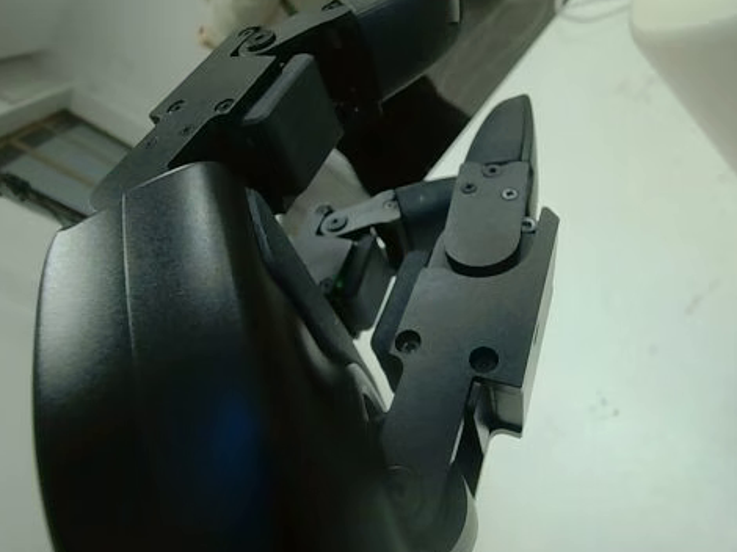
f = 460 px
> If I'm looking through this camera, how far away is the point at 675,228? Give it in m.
0.211 m
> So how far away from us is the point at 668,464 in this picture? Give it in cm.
16.8 cm
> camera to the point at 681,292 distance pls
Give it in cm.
19.5 cm
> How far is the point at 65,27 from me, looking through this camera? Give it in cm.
283.3 cm
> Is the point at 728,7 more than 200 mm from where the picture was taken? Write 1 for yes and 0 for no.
0
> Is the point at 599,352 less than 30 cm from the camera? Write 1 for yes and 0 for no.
1
